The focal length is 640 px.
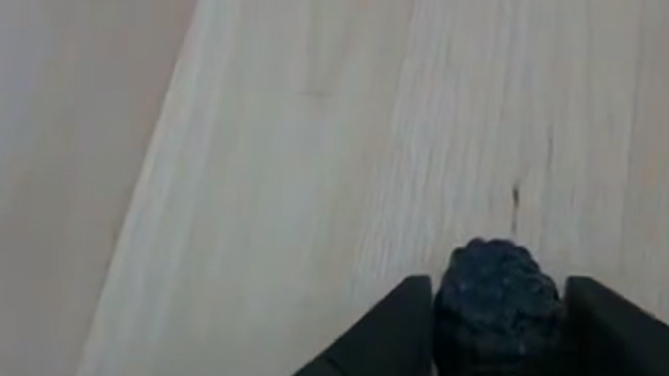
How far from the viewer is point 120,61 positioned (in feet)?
0.47

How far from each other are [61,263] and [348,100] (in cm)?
6.3

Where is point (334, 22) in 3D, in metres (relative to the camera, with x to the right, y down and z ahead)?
(0.000, -0.035, 0.136)

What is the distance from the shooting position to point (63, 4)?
0.15 m

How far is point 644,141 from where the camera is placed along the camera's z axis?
11.2 centimetres

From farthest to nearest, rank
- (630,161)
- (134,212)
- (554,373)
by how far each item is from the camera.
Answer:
(134,212), (630,161), (554,373)

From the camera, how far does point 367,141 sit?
0.12m

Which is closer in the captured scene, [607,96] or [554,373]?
[554,373]

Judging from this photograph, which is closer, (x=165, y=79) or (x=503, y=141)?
(x=503, y=141)

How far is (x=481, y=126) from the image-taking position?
12.1 centimetres

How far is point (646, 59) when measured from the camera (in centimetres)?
11.7

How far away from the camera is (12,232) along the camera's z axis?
0.447ft

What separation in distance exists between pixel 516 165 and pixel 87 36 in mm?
97

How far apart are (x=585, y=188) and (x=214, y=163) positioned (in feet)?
0.24

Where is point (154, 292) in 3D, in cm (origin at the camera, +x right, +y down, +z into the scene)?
(-3.3, 2.0, 12.5)

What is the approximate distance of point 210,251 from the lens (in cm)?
12.5

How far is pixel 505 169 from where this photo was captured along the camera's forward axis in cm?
11.7

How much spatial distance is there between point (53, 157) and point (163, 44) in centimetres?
3.2

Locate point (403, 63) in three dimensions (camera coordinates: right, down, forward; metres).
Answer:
(0.014, -0.025, 0.129)

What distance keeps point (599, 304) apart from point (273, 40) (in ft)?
0.28

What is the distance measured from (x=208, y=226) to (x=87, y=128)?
3.6 cm

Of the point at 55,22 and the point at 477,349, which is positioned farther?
the point at 55,22

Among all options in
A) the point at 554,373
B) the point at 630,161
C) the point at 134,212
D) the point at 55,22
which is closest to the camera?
the point at 554,373
